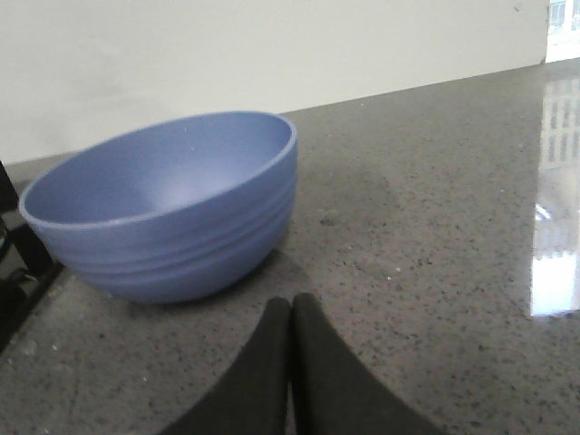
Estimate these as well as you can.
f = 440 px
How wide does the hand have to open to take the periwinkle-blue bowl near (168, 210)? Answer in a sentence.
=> Edge to edge, the periwinkle-blue bowl near (168, 210) spans 12 centimetres.
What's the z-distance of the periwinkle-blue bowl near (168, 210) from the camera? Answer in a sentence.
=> The periwinkle-blue bowl near (168, 210) is at a depth of 18 centimetres.
